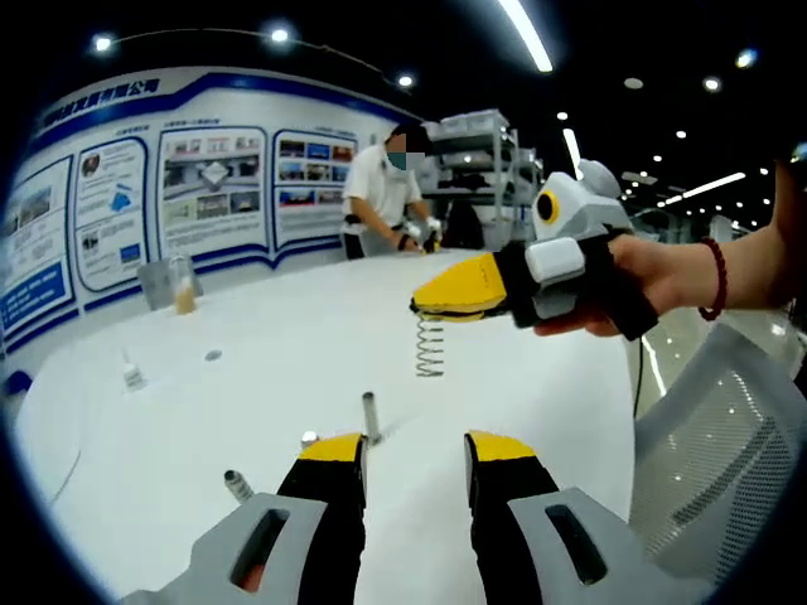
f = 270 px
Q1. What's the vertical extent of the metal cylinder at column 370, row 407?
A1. 57 mm.

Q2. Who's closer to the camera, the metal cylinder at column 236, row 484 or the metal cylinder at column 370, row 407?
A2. The metal cylinder at column 236, row 484.

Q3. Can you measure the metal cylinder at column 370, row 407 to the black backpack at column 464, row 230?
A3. 2402 mm.

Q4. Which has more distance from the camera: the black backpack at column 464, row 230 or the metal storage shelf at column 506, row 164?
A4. The metal storage shelf.

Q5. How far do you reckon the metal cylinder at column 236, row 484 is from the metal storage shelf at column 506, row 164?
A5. 3632 mm.

